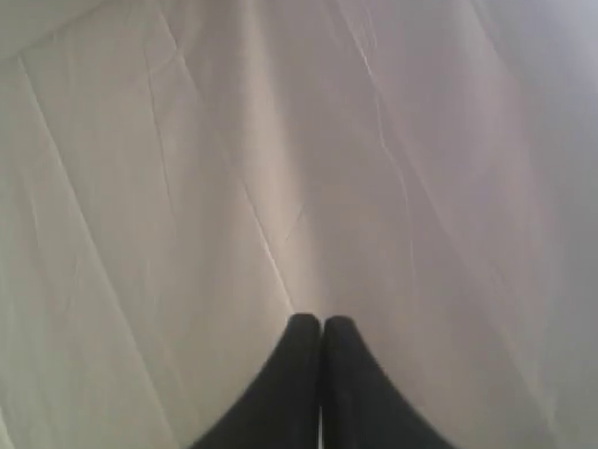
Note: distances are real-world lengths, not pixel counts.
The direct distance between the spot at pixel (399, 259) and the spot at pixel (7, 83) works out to 13.0 inches.
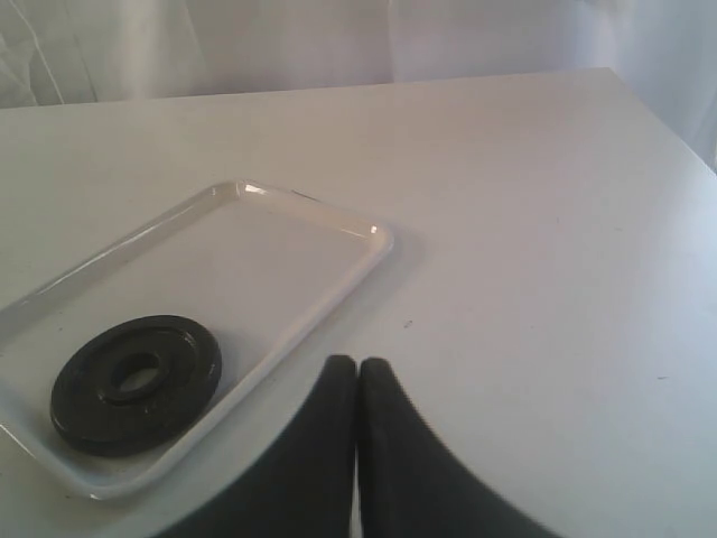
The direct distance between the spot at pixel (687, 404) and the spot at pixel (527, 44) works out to 20.5 inches.
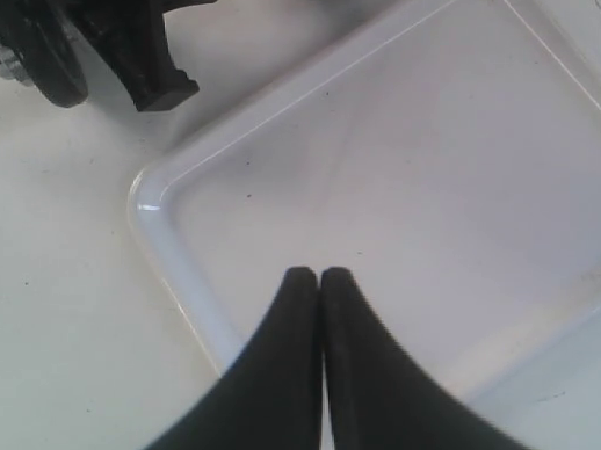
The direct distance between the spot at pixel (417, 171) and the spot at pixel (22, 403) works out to 10.2 inches.
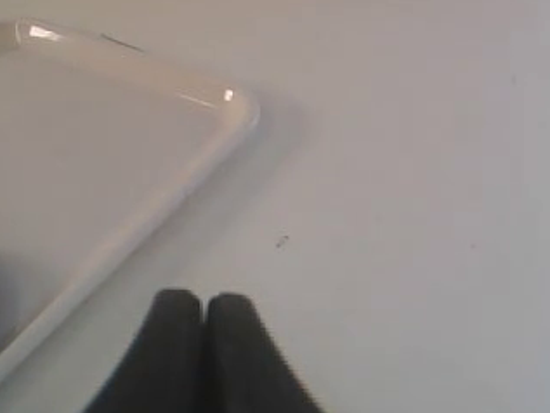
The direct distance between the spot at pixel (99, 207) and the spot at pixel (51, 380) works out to 3.8 inches.
